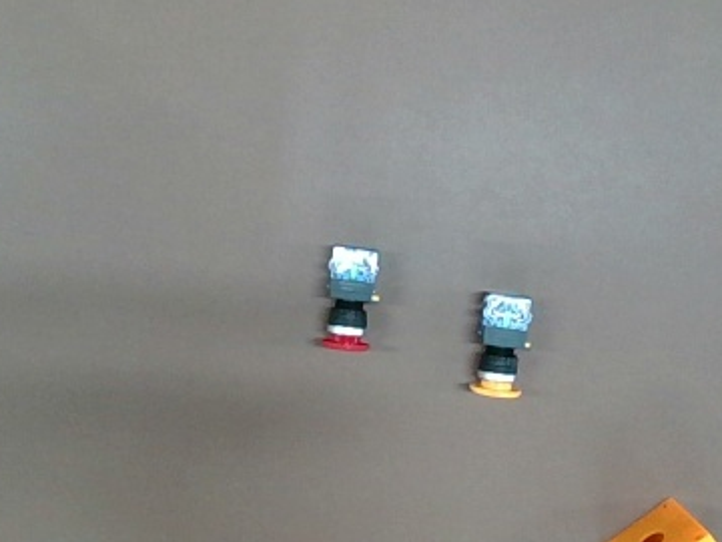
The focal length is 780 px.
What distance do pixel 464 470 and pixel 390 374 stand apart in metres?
0.097

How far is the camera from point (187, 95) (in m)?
0.592

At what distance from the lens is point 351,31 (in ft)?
1.921

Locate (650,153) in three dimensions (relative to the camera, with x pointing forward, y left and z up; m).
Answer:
(0.587, -0.222, 0.090)

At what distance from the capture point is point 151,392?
1.997 ft

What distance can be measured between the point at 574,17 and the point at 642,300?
0.222 meters

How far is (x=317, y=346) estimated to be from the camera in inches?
23.75

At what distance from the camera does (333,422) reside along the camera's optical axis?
607 mm

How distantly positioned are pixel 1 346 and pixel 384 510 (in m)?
0.325

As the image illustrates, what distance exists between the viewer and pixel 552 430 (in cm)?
60.4

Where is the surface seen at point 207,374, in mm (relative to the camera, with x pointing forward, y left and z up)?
(607, 119, -80)

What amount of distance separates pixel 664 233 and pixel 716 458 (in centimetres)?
18.5

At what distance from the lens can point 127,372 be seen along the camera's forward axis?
1.995 ft

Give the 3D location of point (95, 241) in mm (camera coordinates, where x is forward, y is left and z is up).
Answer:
(602, 203, 22)

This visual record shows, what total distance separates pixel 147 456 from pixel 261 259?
18.0 cm

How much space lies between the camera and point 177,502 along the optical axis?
0.614 metres

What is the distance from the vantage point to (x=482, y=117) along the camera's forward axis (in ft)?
1.928

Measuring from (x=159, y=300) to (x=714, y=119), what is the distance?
448mm
